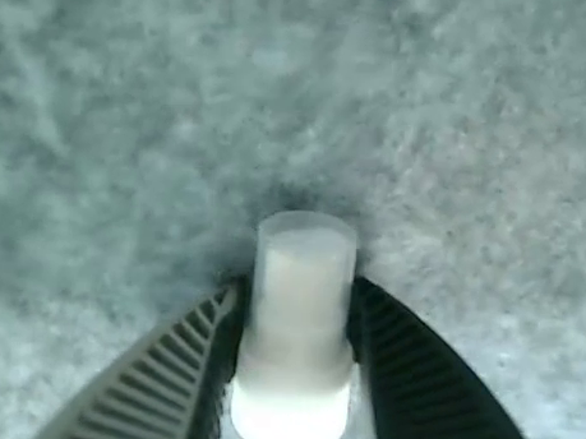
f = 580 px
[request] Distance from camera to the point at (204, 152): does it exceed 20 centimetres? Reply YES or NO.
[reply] NO
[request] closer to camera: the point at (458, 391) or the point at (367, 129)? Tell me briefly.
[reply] Going with the point at (458, 391).
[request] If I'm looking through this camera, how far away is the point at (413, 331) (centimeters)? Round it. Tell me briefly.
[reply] Close to 11 centimetres.
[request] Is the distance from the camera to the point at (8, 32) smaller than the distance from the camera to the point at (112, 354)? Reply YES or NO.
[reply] YES
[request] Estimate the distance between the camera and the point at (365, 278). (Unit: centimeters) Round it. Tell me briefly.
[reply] Close to 13 centimetres.
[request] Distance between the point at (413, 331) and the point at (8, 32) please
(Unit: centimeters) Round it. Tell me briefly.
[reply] Just about 9 centimetres.
